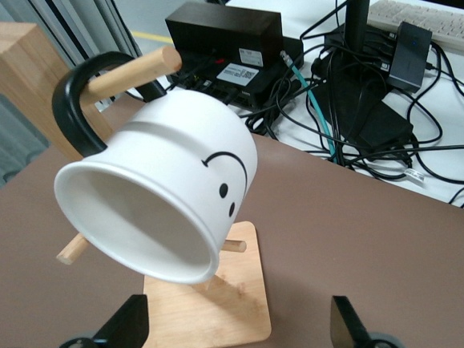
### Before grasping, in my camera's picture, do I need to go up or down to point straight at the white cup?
up

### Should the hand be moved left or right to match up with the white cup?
left

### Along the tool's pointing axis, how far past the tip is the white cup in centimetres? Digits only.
3.8

